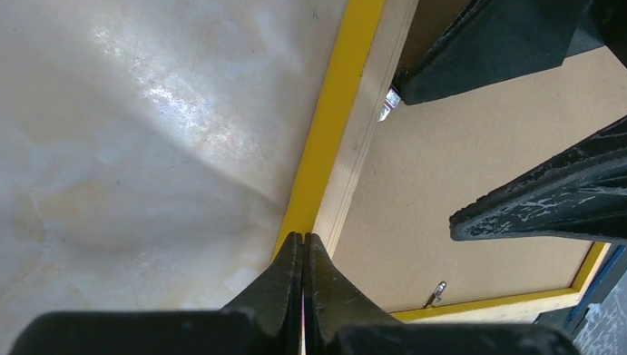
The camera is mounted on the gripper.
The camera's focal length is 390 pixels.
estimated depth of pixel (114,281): 5 in
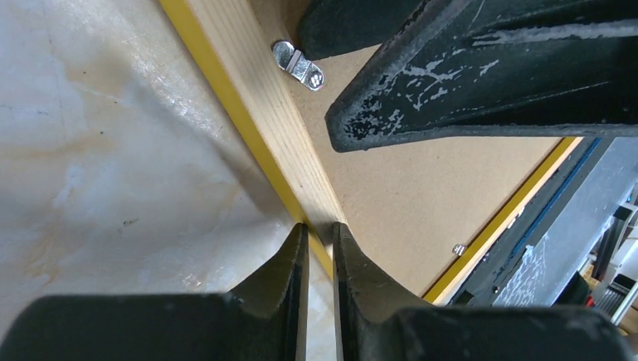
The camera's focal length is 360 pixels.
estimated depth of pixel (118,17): 4 in
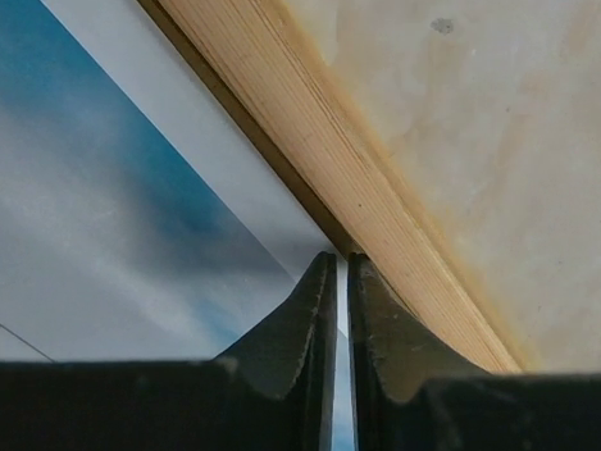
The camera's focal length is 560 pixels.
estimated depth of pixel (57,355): 6 in
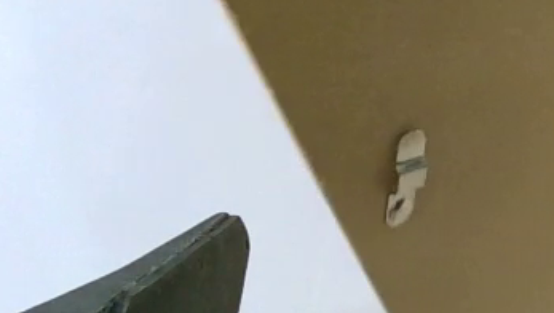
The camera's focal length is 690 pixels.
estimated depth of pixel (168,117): 25 in
